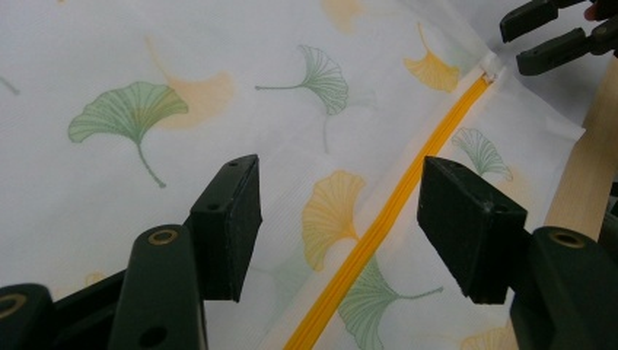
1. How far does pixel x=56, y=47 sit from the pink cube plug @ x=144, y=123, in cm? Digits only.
not in frame
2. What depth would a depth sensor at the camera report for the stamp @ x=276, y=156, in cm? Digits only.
no stamp in this image
3. Depth reading at pixel x=124, y=95, in cm? Digits only.
17
4. Point to the zipper, then give the depth in cm.
x=378, y=231, 18 cm
